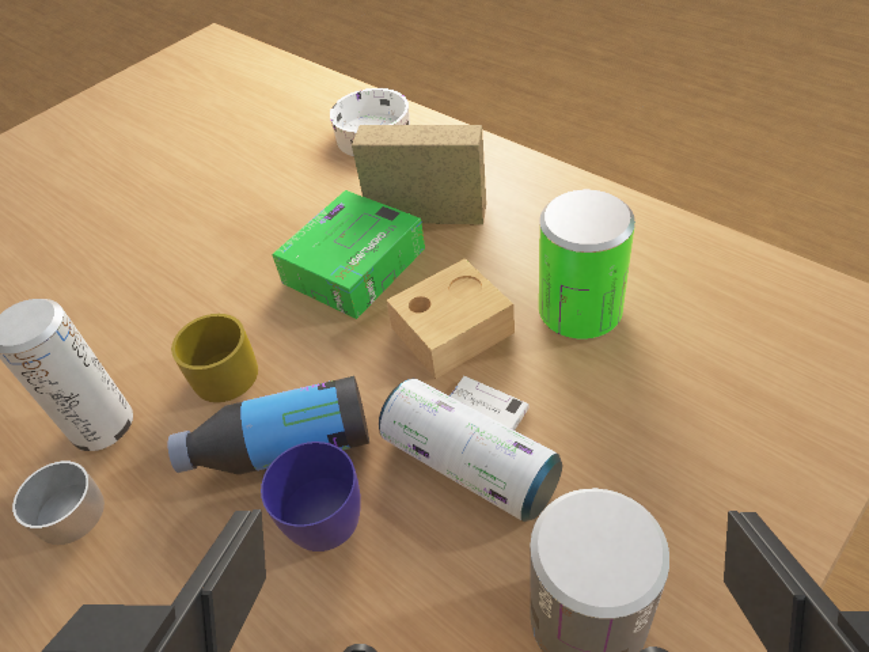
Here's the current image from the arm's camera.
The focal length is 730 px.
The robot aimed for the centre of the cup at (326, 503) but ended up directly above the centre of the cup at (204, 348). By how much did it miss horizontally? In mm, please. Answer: 174
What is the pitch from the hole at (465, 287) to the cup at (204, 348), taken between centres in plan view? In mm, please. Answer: 222
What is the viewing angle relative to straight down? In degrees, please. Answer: 42
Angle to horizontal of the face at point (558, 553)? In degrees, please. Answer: 0
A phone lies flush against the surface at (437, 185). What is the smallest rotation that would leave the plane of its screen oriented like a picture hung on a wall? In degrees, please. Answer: 0
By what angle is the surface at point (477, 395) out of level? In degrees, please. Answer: 0
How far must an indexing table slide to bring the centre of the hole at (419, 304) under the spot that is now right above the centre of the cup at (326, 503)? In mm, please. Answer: 191
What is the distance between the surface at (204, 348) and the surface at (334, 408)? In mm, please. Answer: 171
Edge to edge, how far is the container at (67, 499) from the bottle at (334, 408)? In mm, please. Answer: 63
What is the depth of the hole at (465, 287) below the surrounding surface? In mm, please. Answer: 3
